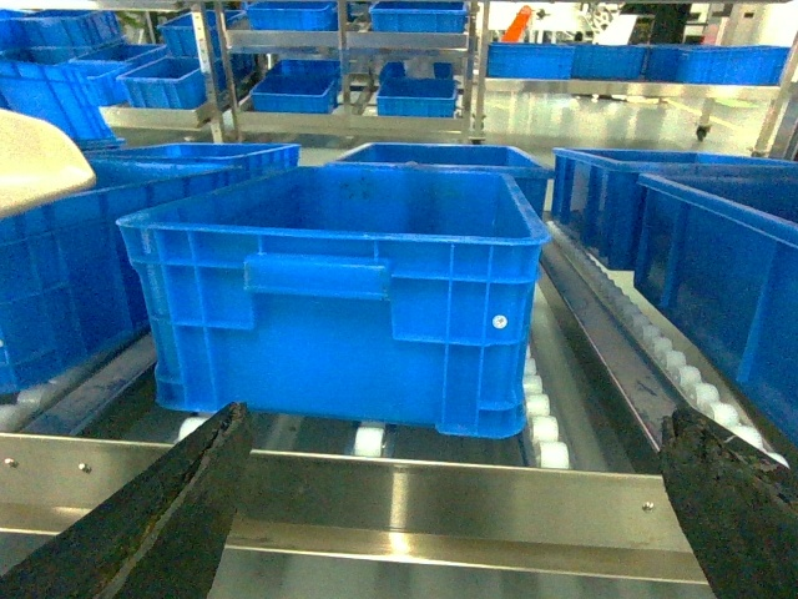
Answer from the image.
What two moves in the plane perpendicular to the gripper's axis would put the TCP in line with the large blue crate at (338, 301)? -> left 0.063 m; down 0.108 m
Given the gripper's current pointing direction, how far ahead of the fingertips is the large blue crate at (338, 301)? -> 0.244 m
